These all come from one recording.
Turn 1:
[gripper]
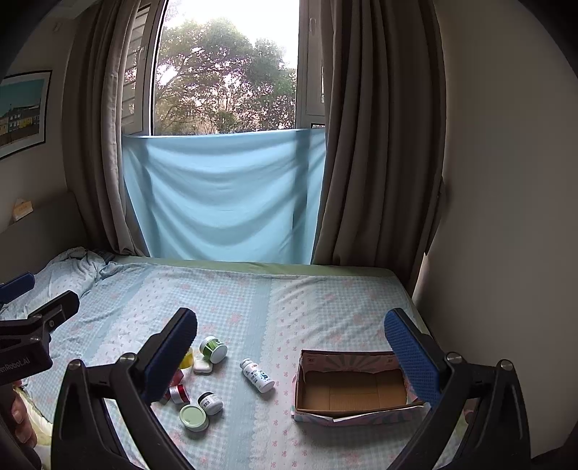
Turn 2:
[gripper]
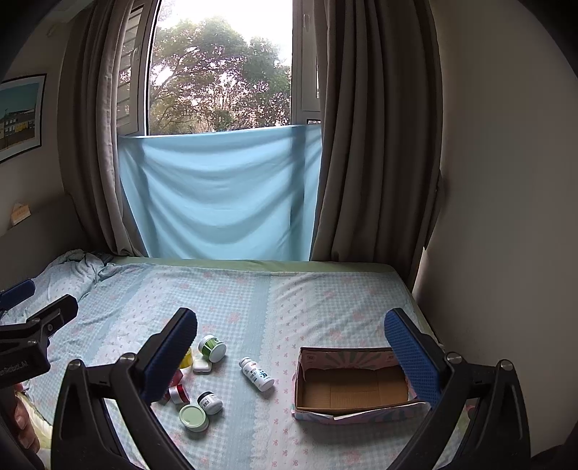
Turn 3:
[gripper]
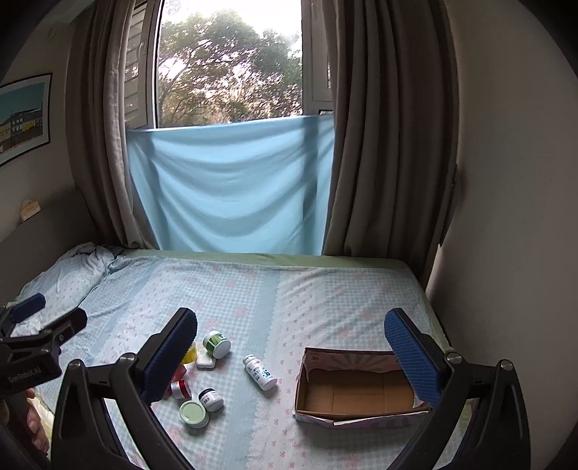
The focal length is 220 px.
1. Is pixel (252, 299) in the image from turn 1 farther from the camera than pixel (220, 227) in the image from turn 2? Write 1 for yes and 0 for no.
0
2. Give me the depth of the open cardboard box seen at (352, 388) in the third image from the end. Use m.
0.498
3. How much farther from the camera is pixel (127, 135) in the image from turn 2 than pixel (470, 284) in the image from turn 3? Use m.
0.309
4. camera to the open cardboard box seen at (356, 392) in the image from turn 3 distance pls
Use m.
0.466
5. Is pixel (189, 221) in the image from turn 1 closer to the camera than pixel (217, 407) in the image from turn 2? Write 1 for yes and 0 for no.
0
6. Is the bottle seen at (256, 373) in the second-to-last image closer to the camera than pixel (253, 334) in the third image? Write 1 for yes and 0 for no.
1
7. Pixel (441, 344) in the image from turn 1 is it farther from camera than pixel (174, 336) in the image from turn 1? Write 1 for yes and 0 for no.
1
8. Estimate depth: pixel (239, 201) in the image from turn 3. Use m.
1.157
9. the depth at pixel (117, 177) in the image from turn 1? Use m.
0.866
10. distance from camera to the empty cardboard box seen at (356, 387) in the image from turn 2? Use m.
0.492
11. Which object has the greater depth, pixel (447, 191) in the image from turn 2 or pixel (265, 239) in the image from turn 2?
pixel (265, 239) in the image from turn 2
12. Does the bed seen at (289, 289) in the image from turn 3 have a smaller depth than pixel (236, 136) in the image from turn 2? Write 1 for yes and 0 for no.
1
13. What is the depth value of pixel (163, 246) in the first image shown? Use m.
1.290
